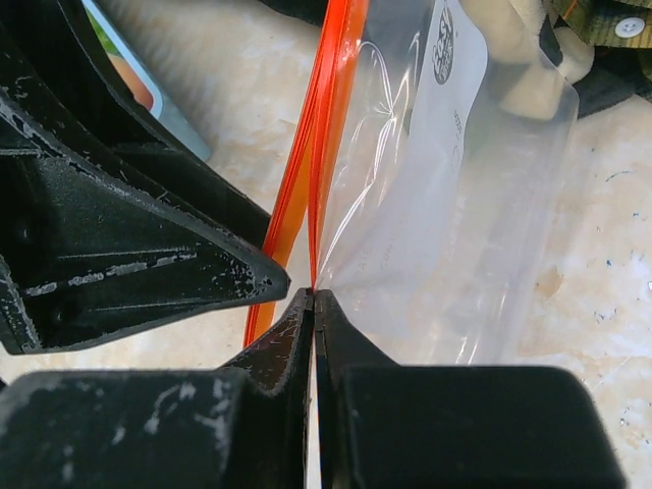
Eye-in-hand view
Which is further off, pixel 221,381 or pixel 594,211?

pixel 594,211

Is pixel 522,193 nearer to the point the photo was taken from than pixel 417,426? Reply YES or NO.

NO

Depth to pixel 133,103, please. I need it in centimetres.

14.2 cm

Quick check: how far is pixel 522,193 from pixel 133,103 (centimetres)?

23.8 cm

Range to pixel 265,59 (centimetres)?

33.7 cm

